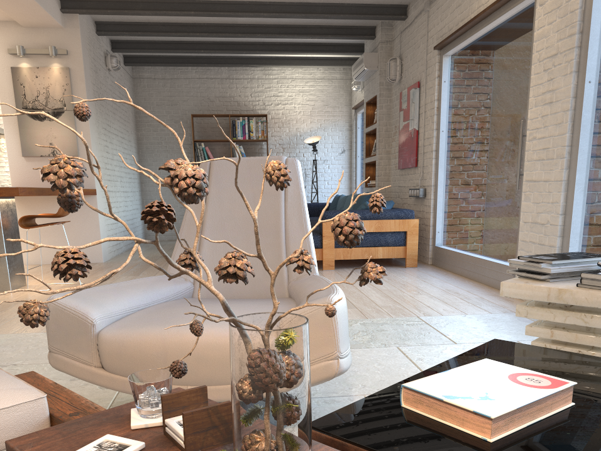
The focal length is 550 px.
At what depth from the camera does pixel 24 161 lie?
22.8ft

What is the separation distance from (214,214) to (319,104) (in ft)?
27.9

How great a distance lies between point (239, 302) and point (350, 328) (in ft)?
4.71

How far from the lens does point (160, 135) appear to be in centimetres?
1035

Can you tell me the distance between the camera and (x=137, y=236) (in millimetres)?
9634

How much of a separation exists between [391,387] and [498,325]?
2291 millimetres

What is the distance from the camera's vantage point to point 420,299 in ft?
14.1

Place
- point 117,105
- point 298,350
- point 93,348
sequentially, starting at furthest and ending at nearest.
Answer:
point 117,105 > point 93,348 > point 298,350

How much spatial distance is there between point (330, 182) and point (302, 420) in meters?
10.0

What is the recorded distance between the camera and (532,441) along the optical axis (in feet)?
3.45

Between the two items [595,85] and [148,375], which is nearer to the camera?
[148,375]

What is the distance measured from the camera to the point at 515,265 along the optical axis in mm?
2199

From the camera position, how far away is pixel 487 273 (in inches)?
193

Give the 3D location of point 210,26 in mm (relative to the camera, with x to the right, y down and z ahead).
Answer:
(-1197, -2606, 7927)

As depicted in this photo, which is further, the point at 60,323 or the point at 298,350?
the point at 60,323

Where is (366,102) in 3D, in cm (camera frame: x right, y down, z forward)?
(100, -183, 875)

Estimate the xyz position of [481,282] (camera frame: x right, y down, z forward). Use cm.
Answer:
(166, 52, 502)

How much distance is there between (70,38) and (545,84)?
5404 millimetres

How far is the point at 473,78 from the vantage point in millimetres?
5482

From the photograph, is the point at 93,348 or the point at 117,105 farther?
the point at 117,105

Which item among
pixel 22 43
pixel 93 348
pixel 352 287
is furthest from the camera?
pixel 22 43

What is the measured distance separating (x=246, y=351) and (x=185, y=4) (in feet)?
22.8

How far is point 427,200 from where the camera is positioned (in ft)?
21.0
